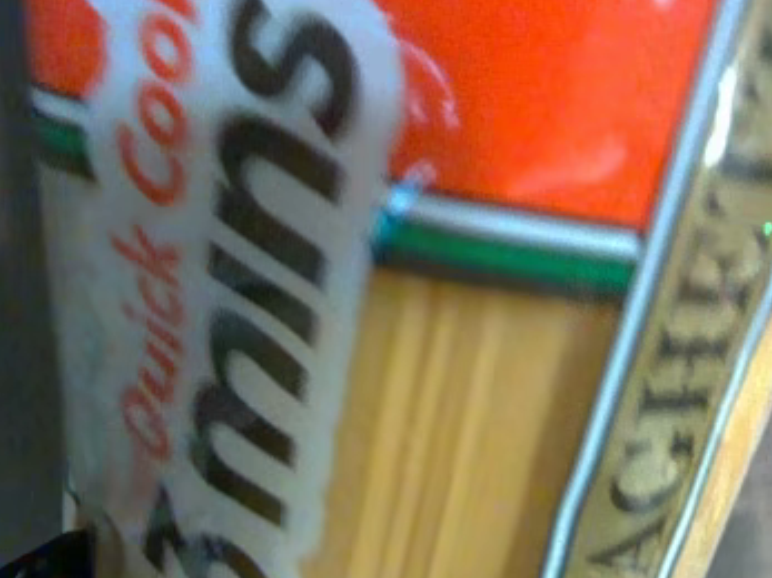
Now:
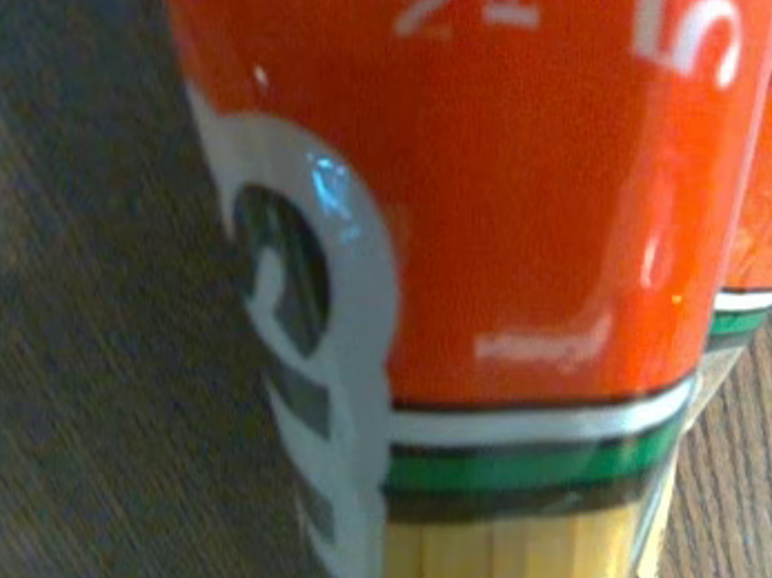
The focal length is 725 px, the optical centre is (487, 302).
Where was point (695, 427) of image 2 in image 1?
hidden
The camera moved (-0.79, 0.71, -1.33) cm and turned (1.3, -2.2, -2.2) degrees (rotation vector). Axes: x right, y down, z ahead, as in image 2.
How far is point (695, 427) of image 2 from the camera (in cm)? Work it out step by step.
In image 1: hidden, so can't triangulate
Depth by eye: about 11.6 cm
